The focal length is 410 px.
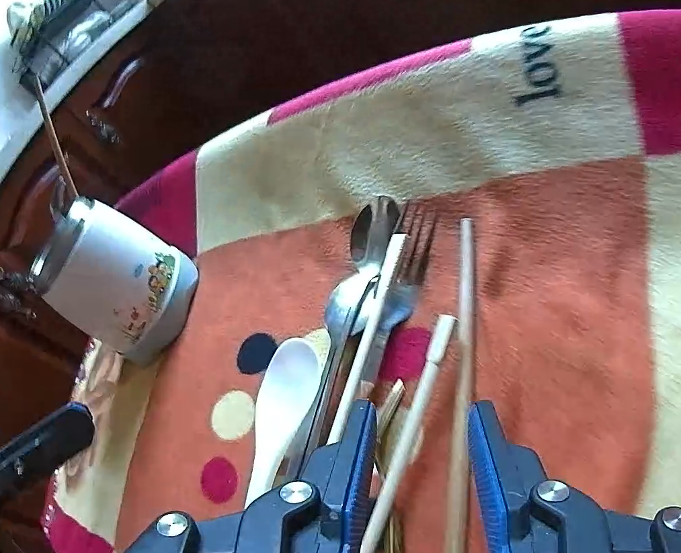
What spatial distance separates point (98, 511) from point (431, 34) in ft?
3.293

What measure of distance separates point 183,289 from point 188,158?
130 mm

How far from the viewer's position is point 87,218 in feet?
0.883

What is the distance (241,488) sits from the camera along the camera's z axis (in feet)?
0.673

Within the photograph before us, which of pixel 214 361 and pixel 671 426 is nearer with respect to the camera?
pixel 671 426

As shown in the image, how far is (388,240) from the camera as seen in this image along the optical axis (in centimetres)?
21.3

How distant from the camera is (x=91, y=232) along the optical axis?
0.877ft

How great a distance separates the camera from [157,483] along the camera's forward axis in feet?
0.820

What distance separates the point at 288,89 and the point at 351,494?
1154 millimetres

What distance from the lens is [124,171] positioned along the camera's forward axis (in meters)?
0.891

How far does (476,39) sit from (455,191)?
0.318 feet

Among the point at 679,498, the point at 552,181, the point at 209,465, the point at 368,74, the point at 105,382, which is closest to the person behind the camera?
the point at 679,498

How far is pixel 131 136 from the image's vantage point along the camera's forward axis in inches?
35.47

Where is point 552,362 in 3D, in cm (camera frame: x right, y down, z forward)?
(8.3, 3.4, 14.7)

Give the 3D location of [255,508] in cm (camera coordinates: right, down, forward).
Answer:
(-1.8, 4.5, 7.1)

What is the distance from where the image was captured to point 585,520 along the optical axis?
57 mm

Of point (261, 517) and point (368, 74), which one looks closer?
point (261, 517)
